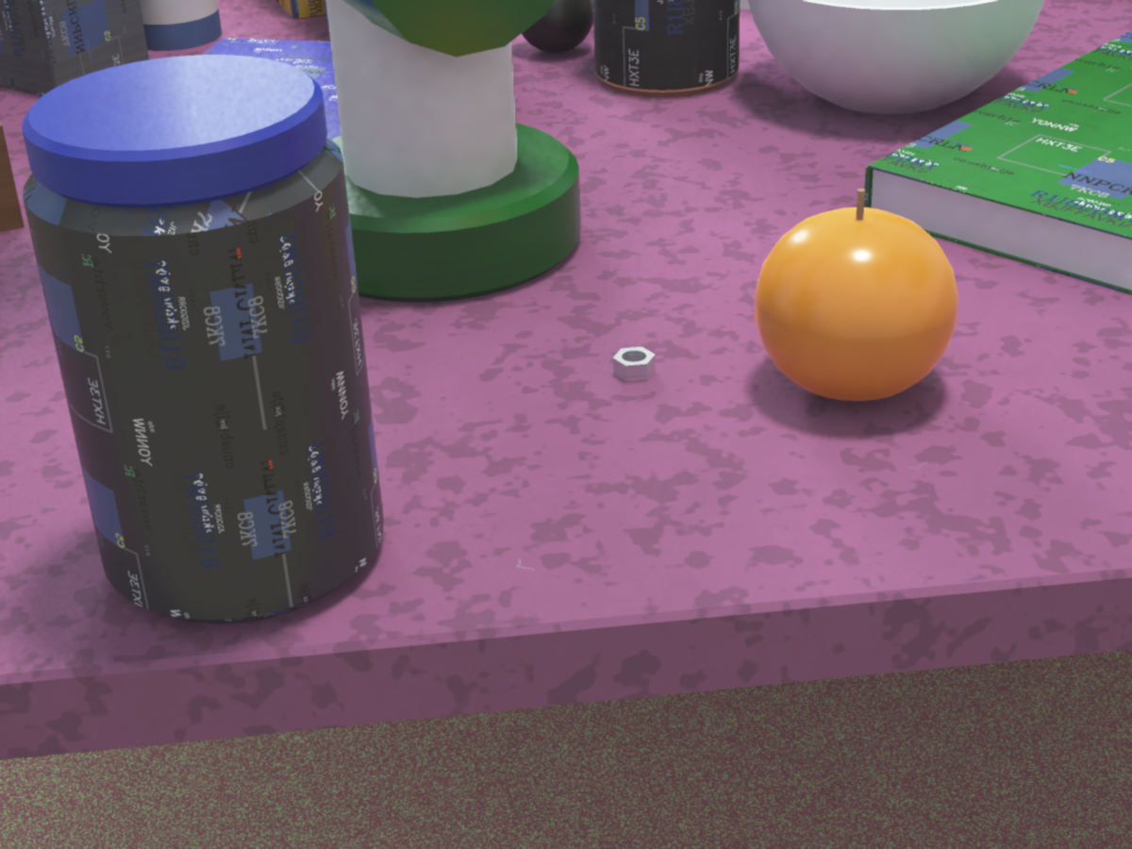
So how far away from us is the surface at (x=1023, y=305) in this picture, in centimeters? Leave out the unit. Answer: 63.2
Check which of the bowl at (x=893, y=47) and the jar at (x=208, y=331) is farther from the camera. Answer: bowl
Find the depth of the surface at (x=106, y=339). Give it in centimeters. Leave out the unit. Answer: 43.1
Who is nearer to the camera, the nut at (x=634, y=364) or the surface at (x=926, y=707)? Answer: nut at (x=634, y=364)
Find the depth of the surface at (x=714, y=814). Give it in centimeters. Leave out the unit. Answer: 151.6
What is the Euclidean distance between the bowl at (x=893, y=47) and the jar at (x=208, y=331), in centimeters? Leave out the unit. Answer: 43.1
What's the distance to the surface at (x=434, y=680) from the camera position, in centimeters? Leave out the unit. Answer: 47.7
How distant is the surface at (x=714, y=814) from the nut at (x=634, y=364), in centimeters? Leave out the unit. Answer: 100.4
